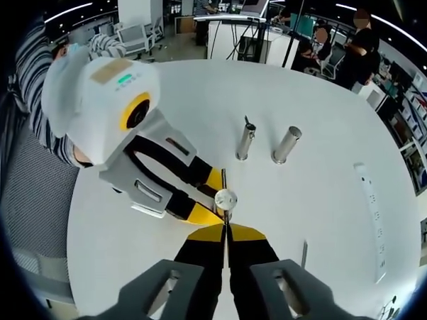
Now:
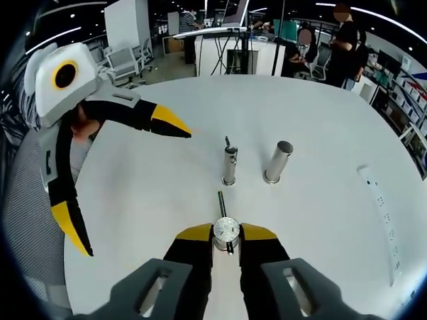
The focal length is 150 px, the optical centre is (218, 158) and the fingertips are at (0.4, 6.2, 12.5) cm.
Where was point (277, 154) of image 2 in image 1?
[287, 137]
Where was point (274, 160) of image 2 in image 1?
[283, 143]
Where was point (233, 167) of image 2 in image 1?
[249, 143]
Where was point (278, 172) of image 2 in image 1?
[285, 153]
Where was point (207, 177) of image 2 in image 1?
[222, 151]
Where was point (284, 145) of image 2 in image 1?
[295, 130]
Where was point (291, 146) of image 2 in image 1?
[300, 132]
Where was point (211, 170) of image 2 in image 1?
[225, 144]
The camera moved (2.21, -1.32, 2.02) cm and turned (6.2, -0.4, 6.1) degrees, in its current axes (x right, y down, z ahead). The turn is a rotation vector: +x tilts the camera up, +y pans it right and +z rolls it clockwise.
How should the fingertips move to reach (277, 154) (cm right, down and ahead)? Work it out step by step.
Match in image 1: (287, 137)
Lens distortion: small
With the camera's turn undone = (287, 137) rotated by (-6.2, 0.4, -6.1) degrees = (286, 146)
Shift in x = 286 - 277 = 9 px, too small to triangulate
Depth ≈ 16.4 cm
Right of the camera ≈ 6.7 cm
Down from the camera ≈ -0.5 cm
From the fingertips = (right, down, depth) - fingertips = (6.7, -0.5, 16.4) - (0.4, 6.2, 12.5) = (6.3, -6.7, 3.9) cm
Between the fingers? no
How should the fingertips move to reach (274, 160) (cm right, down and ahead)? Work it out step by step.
Match in image 1: (283, 143)
Lens distortion: small
With the camera's turn undone = (283, 143) rotated by (-6.2, 0.4, -6.1) degrees = (283, 152)
Shift in x = 283 - 274 = 9 px, too small to triangulate
Depth ≈ 17.4 cm
Right of the camera ≈ 6.7 cm
Down from the camera ≈ 0.3 cm
From the fingertips = (right, down, depth) - fingertips = (6.7, 0.3, 17.4) - (0.4, 6.2, 12.5) = (6.3, -5.9, 4.9) cm
Between the fingers? no
